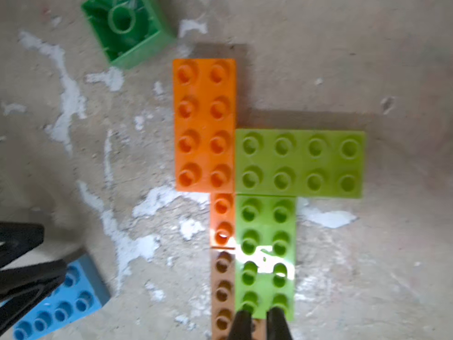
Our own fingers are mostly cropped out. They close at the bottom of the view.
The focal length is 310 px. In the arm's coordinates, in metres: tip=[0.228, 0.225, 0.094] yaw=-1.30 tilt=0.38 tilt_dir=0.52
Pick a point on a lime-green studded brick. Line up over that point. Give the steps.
Lime-green studded brick: at (265, 239)
Going straight down, the gripper lands at: (270, 242)
Gap right in the picture ≈ -0.003 m
Gap up in the picture ≈ 0.001 m
Picture right, in the arm's axes = (cos(yaw), sin(yaw)) = (cos(-1.30), sin(-1.30)) = (0.267, -0.964)
Picture up, in the arm's axes = (-sin(yaw), cos(yaw)) = (0.964, 0.267)
Move = gap right × picture right + gap up × picture up = -0.003 × (0.267, -0.964) + 0.001 × (0.964, 0.267) = (0.000, 0.003) m
New position = tip + move = (0.228, 0.225) + (0.000, 0.003) = (0.228, 0.228) m
Distance to move = √(0.000² + 0.003²) = 0.003 m
Lined up before moving (within 0.02 m)? 0.003 < 0.02, so yes
